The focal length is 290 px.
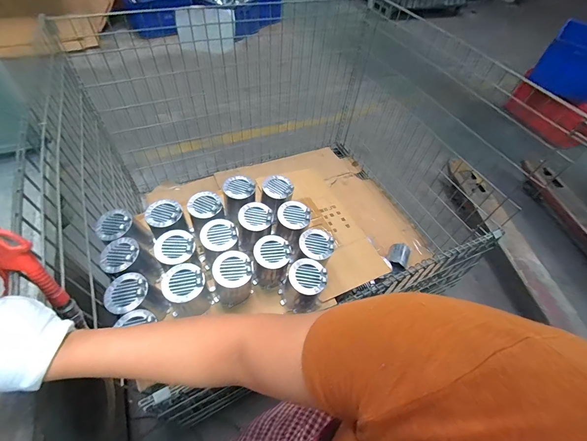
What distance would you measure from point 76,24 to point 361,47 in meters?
1.067

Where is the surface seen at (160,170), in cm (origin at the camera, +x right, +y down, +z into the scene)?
(-63.6, -24.0, 137.6)

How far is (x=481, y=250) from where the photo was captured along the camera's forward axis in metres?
1.023

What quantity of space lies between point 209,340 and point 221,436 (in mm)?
891

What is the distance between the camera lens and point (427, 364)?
166mm

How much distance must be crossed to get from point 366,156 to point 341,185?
26.0 cm

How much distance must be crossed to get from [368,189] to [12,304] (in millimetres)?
1370

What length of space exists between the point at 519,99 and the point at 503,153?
2.721 ft

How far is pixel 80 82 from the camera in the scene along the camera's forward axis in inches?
37.02

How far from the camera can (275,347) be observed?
0.919ft

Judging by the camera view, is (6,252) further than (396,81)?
No

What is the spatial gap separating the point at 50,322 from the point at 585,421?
0.450 meters

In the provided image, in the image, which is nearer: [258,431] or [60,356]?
[60,356]

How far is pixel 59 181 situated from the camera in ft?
1.948

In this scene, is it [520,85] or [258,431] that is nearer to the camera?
[258,431]

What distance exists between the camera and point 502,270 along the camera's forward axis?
1.299 meters

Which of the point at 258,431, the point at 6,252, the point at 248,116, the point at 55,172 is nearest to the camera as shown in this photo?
the point at 6,252

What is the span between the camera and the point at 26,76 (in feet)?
2.008

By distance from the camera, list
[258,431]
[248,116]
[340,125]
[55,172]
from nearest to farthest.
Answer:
[258,431] → [55,172] → [248,116] → [340,125]

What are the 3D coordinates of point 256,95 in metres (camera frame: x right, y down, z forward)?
(-0.167, -0.566, 1.306)

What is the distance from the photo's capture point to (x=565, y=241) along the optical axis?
1.419 m

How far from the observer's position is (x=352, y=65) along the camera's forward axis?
54.14 inches

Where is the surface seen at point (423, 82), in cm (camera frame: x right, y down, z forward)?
(51.3, -54.3, 113.1)
